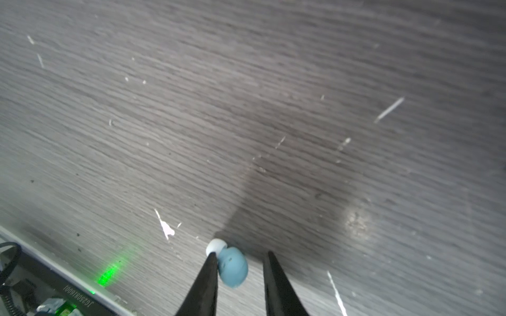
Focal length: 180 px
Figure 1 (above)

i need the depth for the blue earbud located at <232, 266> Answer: The blue earbud located at <232, 266> sits about 8.8 cm away.
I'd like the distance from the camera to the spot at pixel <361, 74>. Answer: 6.3 cm.
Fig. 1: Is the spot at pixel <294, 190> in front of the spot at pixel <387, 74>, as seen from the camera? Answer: No.
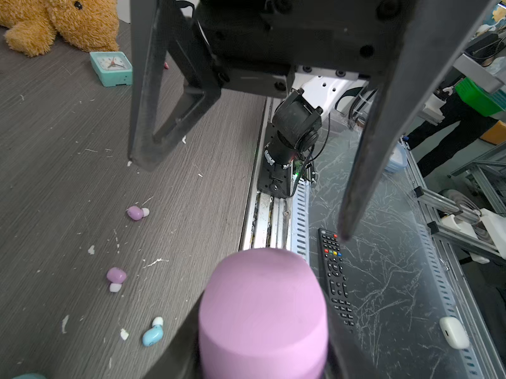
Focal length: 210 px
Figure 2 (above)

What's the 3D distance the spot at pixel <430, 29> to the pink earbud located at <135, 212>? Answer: Looks like 34.1 cm.
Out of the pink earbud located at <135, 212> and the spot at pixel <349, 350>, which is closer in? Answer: The spot at pixel <349, 350>.
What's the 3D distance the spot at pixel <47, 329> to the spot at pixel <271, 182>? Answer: It comes to 35.9 cm.
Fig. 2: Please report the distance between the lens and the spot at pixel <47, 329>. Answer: 23.3 cm, roughly.
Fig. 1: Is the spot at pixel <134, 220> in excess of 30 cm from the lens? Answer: No.
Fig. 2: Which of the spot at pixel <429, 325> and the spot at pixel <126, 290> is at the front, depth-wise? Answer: The spot at pixel <126, 290> is closest.
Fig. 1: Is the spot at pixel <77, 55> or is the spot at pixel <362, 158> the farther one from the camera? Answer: I'd go with the spot at pixel <77, 55>.
